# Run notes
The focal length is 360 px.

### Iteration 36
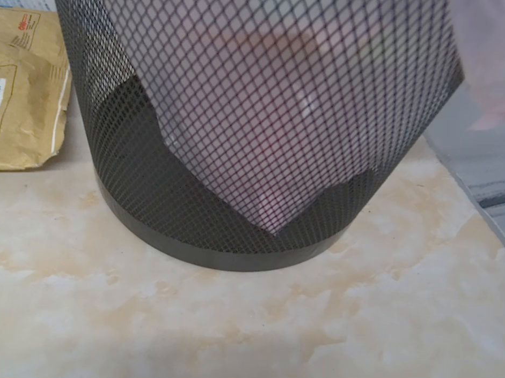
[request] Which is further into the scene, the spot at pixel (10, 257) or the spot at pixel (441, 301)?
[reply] The spot at pixel (441, 301)
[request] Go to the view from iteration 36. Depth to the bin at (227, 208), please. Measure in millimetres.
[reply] Around 172 mm
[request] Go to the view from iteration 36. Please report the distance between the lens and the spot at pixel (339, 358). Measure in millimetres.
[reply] Around 179 mm

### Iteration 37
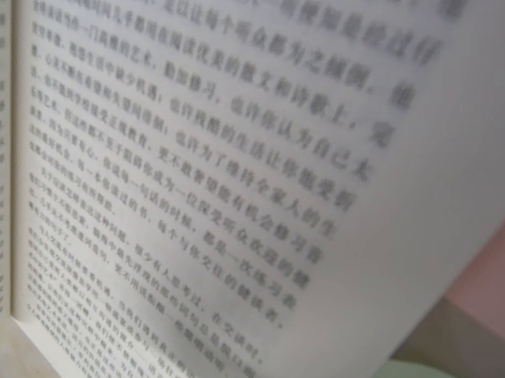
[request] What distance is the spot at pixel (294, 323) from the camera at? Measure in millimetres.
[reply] Around 87 mm
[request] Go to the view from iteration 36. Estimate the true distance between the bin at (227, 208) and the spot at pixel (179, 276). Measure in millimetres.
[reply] Around 46 mm

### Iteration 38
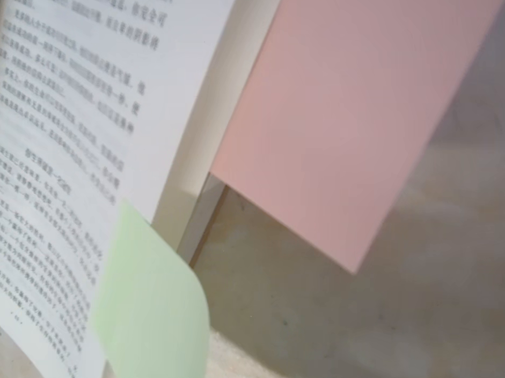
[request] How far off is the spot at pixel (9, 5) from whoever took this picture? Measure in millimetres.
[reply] Around 138 mm
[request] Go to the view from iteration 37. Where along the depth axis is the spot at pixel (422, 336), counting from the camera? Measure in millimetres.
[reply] Around 80 mm
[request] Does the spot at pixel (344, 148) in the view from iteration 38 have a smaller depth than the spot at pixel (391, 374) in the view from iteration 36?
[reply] Yep
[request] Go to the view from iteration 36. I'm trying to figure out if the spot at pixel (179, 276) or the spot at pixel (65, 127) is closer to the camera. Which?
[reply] The spot at pixel (179, 276)
